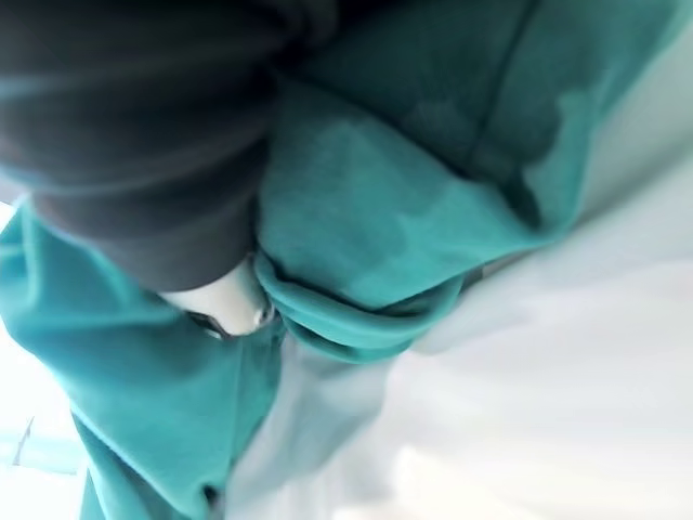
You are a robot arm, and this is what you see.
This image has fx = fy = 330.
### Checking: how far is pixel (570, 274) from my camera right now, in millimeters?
Approx. 89 mm

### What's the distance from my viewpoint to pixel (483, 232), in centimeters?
Approx. 7.6 cm

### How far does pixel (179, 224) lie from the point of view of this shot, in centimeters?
Approx. 6.8 cm

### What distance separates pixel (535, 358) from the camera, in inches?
Approx. 3.9 in

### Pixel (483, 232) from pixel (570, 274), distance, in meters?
Approx. 0.034 m

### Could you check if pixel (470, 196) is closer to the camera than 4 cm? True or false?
False

